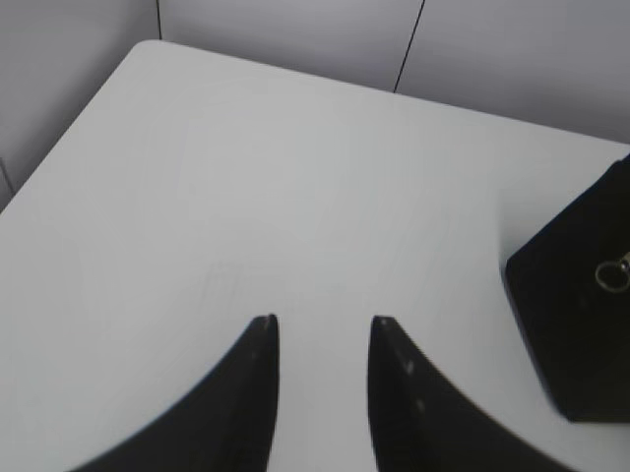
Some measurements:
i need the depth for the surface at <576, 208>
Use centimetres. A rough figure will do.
37cm
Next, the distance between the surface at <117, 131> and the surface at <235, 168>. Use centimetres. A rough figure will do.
13cm
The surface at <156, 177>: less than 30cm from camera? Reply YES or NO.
NO
